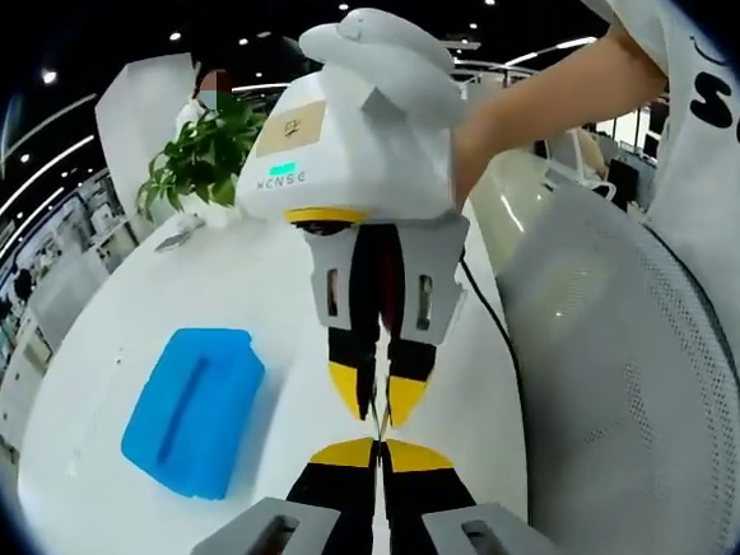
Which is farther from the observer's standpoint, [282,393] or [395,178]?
[282,393]

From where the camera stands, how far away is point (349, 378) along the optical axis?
15.7cm

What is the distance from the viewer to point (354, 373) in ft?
0.507

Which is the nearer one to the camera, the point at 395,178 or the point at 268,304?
the point at 395,178

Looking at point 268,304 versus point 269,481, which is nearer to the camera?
point 269,481

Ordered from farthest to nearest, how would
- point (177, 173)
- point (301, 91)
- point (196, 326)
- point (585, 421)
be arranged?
point (177, 173) → point (196, 326) → point (585, 421) → point (301, 91)

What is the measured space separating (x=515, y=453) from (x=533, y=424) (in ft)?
0.115

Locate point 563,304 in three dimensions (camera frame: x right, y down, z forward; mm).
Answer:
(187, 21, 210)

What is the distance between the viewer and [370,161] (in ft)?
0.214

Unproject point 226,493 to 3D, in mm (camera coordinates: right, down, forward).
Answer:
(-132, 184, 154)

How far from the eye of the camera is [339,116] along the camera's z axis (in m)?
0.063

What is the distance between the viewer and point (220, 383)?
251 millimetres

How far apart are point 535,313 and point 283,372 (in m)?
0.274

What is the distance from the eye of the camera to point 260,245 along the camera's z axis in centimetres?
49.9

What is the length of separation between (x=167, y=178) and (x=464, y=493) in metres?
0.739

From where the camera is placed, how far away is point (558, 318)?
0.211 metres

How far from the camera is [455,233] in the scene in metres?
0.115

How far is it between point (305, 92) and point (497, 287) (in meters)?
0.327

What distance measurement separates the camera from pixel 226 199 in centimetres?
55.1

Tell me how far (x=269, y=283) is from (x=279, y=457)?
0.862ft

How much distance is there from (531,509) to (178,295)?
0.591m

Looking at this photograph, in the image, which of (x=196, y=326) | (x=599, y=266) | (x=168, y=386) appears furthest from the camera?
(x=196, y=326)

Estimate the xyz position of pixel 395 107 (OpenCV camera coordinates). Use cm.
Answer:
(0.7, -5.0, 6.8)
